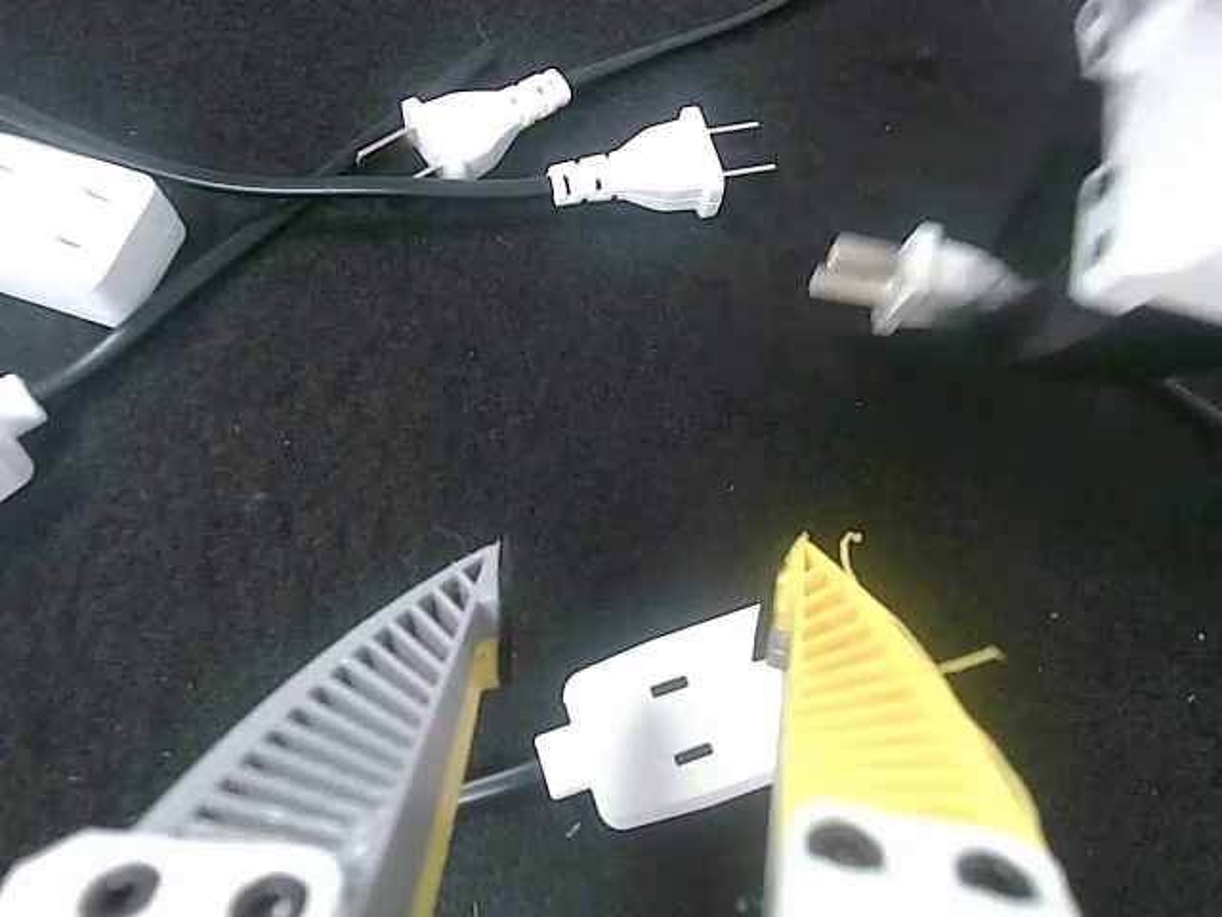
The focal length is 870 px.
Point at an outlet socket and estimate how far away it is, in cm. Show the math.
Location: (659, 736)
Edges: (636, 646), (692, 812)
Size in pixels = √((692 − 636)² + (812 − 646)²) = 175 px
Physical size ≈ 2.8 cm
Distance = focal length × physical size ÷ size in pixels = 870 × 2.8 ÷ 175 = 13.9 cm
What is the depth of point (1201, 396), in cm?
19.3
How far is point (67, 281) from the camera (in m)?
0.173
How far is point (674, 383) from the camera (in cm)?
18.9
